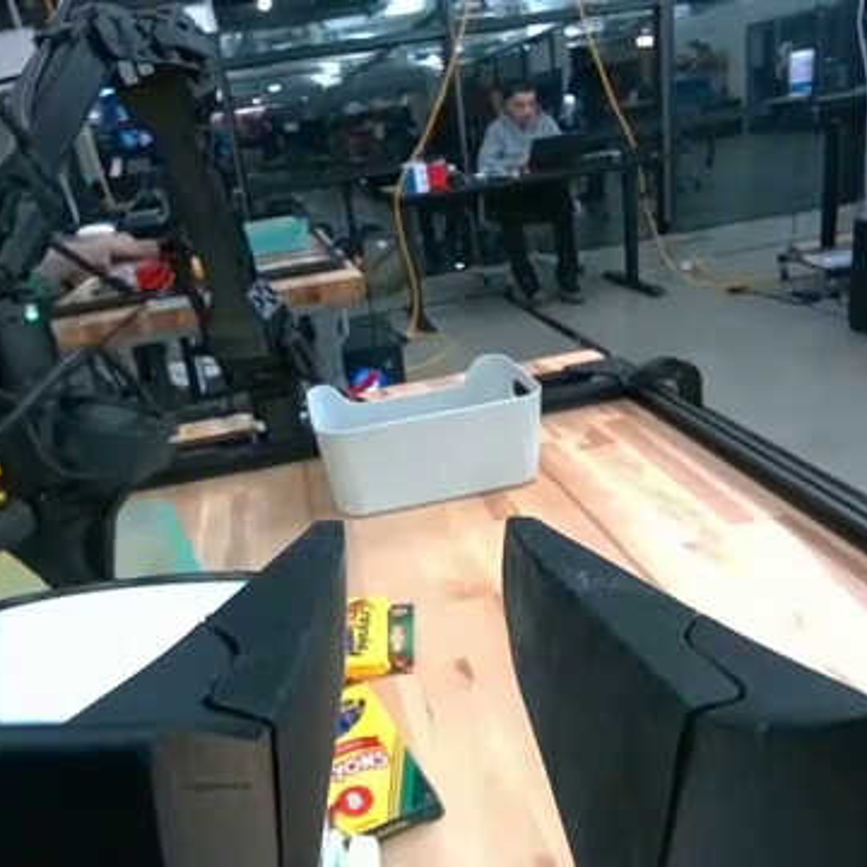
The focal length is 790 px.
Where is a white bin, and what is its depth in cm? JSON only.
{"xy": [429, 446], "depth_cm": 65.3}
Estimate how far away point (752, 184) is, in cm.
479.2
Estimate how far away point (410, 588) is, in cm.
55.2
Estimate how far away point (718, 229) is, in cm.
493.0
